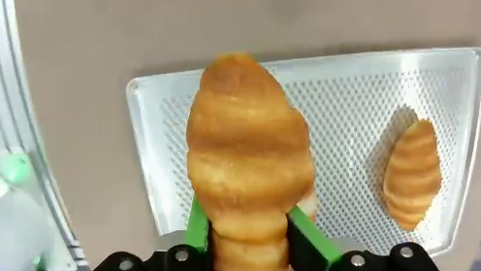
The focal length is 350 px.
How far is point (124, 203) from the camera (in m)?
0.371
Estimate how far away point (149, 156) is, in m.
0.352
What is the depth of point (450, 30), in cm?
34.8
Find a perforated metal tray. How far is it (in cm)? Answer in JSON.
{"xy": [357, 100], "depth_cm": 36.1}
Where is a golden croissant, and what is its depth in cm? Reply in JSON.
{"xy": [251, 168], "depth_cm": 11.1}
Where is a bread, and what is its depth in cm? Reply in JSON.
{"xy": [413, 179], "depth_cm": 35.5}
